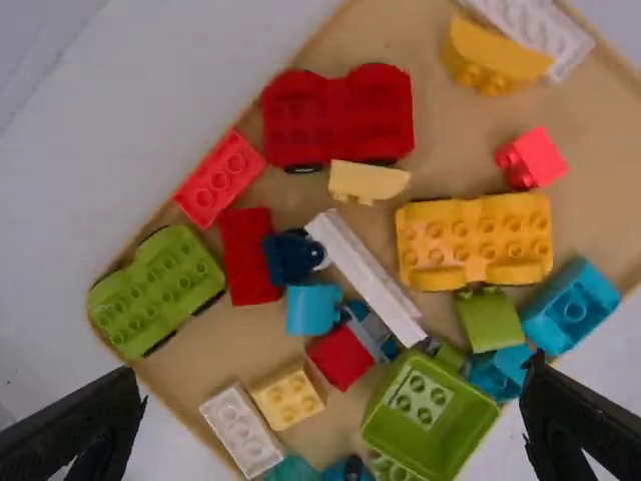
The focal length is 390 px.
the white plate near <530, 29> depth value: 24.3cm
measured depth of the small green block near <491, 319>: 24.8cm
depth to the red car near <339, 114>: 24.2cm
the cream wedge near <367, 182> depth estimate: 24.0cm
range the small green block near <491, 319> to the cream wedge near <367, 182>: 11.7cm
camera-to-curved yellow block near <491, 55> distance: 23.0cm
